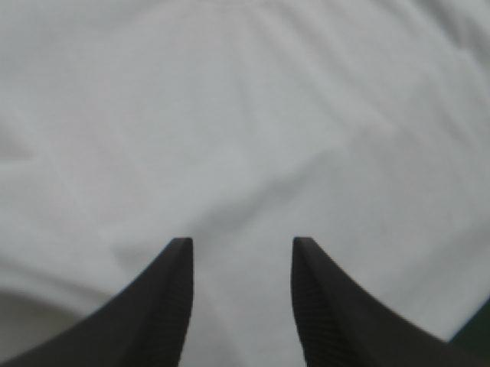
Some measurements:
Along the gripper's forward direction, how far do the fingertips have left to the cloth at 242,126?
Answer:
9.4cm
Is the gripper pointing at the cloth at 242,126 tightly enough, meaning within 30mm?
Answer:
yes
